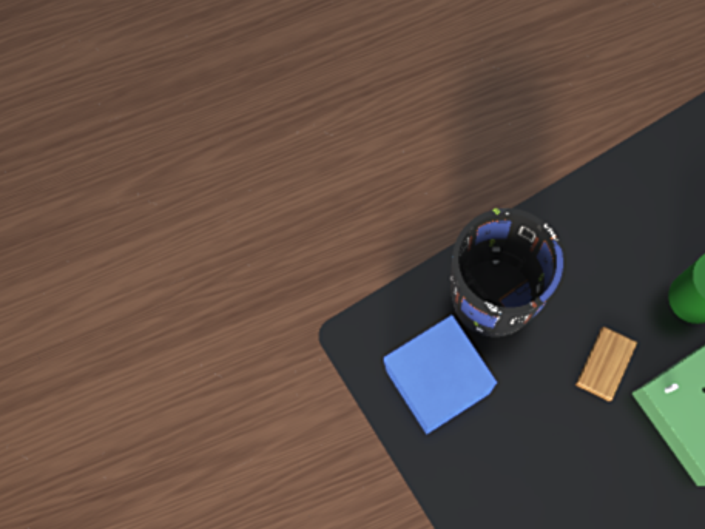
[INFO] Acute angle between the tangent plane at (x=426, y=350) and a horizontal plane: 0°
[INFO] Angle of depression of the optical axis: 71°
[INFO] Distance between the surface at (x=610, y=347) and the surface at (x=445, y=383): 0.155 m
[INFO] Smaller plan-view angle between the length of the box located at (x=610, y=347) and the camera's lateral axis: 62°
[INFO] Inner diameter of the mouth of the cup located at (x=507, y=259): 0.073 m
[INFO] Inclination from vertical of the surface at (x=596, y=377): 90°
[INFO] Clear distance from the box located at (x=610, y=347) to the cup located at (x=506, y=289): 0.057 m
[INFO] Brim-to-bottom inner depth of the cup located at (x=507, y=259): 0.098 m
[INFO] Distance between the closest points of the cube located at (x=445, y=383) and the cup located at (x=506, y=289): 0.011 m
